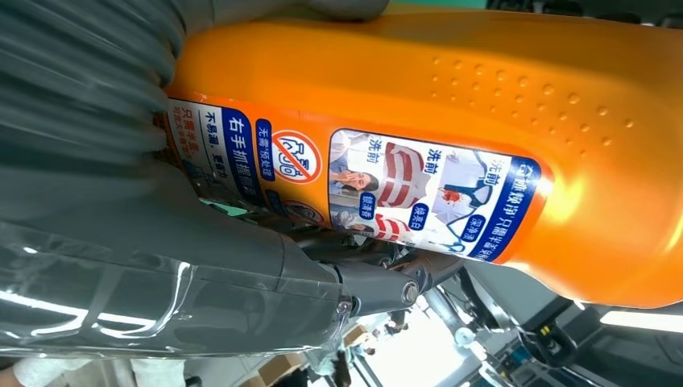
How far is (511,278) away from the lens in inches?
47.94

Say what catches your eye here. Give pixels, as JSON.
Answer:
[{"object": "blue-and-white printed label", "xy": [419, 189]}]
